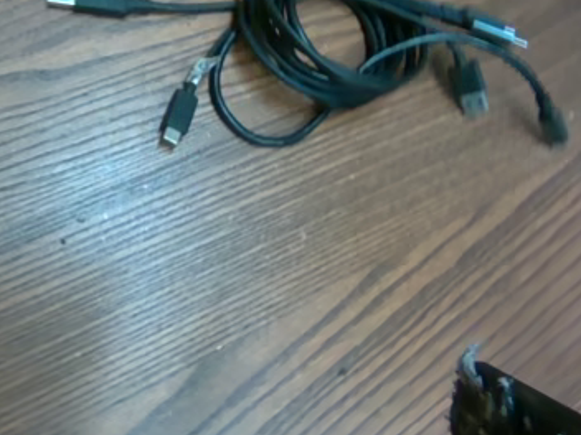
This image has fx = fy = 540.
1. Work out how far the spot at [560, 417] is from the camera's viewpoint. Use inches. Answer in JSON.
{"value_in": 3.1}
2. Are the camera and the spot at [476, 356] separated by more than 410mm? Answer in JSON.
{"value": false}
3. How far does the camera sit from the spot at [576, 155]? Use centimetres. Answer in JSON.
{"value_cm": 35.5}
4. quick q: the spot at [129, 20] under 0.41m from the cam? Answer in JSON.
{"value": true}
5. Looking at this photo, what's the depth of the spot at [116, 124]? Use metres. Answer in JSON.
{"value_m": 0.245}
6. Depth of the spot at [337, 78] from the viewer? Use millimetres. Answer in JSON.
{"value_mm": 256}
